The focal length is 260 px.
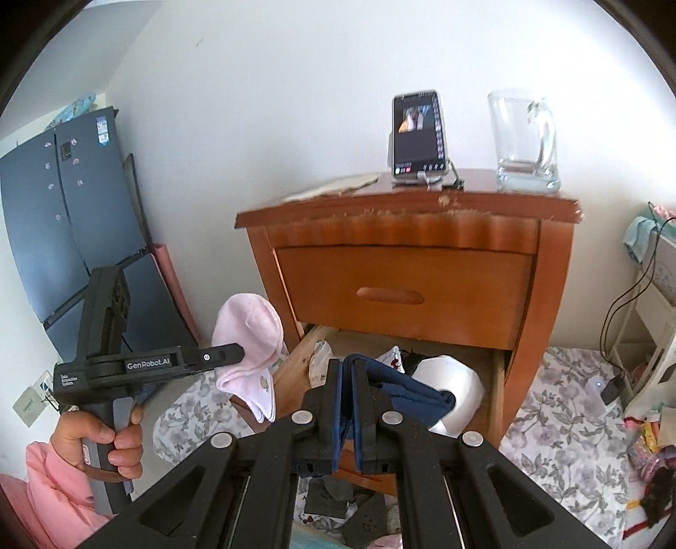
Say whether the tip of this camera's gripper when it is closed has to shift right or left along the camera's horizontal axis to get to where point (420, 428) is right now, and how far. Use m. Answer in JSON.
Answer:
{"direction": "right", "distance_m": 0.024}

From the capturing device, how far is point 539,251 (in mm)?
219

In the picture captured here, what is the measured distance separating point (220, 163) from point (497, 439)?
1.122m

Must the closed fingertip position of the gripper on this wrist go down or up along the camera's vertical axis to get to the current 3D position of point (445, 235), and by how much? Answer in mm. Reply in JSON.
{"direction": "up", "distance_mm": 107}

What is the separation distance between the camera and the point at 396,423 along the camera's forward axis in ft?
0.247

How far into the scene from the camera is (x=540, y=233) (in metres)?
0.210

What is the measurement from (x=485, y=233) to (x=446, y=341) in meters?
0.169

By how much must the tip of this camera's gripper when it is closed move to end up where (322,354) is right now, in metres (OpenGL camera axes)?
(-0.038, -0.071, -0.354)

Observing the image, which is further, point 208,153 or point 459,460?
point 208,153

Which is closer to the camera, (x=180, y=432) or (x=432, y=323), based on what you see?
(x=432, y=323)

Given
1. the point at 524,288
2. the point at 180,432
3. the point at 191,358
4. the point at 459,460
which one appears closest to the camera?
the point at 459,460

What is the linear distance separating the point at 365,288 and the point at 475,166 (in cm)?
42.7

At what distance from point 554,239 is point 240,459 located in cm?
31.3

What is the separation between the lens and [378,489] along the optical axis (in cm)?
29.6

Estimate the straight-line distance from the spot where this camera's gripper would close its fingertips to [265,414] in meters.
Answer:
0.178

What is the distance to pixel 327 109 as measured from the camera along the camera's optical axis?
1.871ft

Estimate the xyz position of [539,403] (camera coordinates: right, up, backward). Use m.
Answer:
(0.468, -0.250, -0.447)

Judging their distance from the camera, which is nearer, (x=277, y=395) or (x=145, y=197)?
(x=277, y=395)

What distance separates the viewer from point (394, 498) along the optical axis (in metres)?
0.369

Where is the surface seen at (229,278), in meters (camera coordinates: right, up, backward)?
(-0.532, 0.093, -1.144)

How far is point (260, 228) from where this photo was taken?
38.4cm

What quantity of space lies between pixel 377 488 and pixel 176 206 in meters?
1.404

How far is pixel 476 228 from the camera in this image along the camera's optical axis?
247mm

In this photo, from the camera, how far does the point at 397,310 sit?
360mm

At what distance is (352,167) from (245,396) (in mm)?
620

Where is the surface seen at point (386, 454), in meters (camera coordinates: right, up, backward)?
(0.013, -0.047, -0.067)

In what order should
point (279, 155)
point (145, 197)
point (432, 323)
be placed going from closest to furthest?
point (432, 323)
point (279, 155)
point (145, 197)
